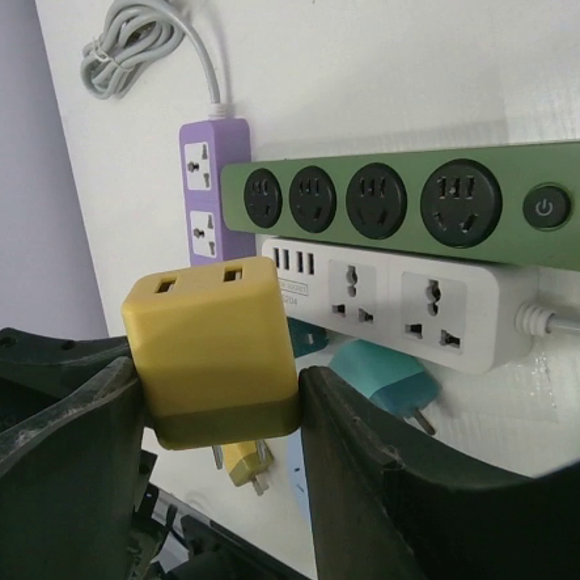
Would the yellow plug near <211, 346> go between two walls 0.065 meters apart? Reply YES or NO.
Answer:
YES
